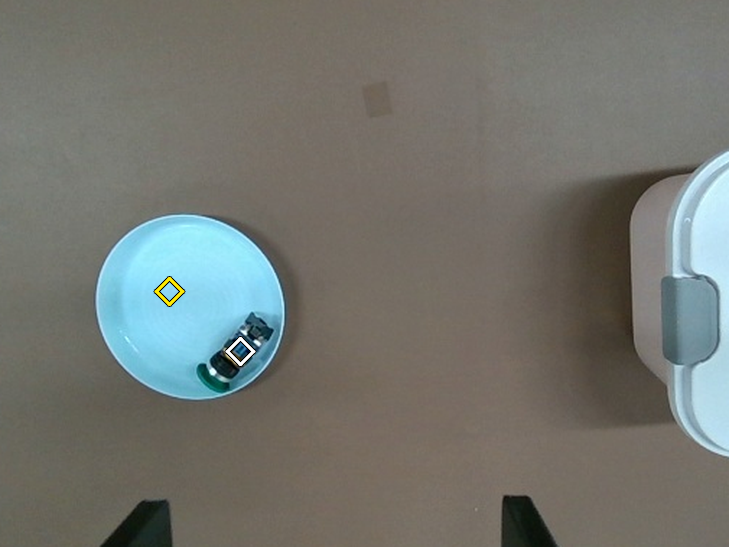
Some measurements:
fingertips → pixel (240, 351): 38.8 cm.
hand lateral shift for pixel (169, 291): Left: 19.7 cm.
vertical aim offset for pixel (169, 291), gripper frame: Up: 3.3 cm.
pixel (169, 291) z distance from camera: 56.1 cm.
